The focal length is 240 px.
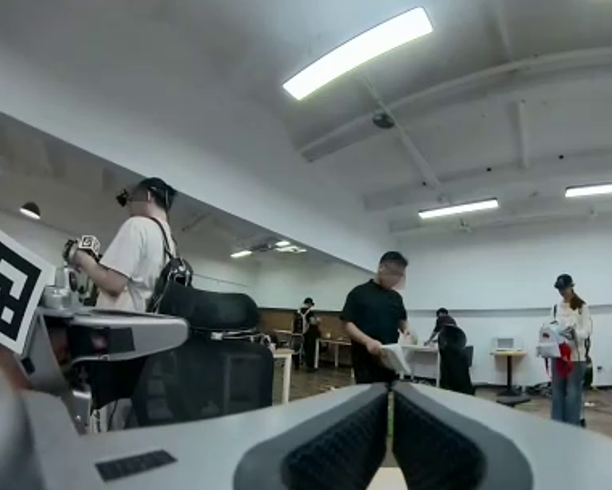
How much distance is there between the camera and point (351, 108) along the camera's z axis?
275.1 cm

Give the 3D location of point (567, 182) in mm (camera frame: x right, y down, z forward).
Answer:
(3598, -1034, 2125)

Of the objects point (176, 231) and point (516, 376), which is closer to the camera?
point (516, 376)

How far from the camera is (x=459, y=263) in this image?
3972 mm

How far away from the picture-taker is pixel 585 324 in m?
1.124

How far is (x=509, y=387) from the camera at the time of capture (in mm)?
2543

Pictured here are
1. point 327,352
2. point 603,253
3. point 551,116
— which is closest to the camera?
point 551,116

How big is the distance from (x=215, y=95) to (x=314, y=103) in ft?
3.833

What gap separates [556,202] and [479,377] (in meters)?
3.424

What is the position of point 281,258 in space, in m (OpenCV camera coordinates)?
(-0.766, 0.412, 7.672)

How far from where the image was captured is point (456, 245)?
4107mm

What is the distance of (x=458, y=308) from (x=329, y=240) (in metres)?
2.714

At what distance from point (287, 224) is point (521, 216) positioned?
3787mm

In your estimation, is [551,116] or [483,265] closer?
[551,116]

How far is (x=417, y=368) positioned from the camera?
13.291 ft

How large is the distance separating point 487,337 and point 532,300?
105.0 cm

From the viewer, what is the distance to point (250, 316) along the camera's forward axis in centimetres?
89.5

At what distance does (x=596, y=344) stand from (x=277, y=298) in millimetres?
7522

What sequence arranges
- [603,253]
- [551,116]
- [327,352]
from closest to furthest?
1. [551,116]
2. [603,253]
3. [327,352]

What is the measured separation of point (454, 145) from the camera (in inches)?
106.17

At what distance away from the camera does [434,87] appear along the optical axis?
6.528 feet

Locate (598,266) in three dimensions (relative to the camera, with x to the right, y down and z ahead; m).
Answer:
(4.472, 0.249, 2.007)

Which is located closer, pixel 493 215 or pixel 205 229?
pixel 493 215
